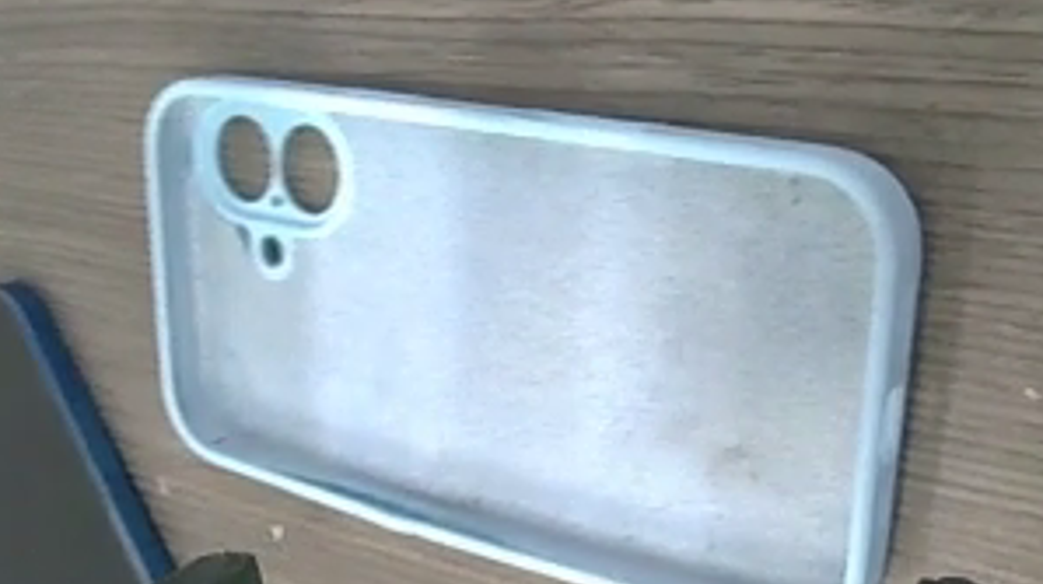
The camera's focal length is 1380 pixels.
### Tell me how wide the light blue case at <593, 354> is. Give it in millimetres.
78 millimetres.

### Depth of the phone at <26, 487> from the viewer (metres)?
0.318 metres.

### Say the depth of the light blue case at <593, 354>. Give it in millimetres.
229 millimetres.

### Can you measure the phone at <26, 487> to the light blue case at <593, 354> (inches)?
6.4 inches.

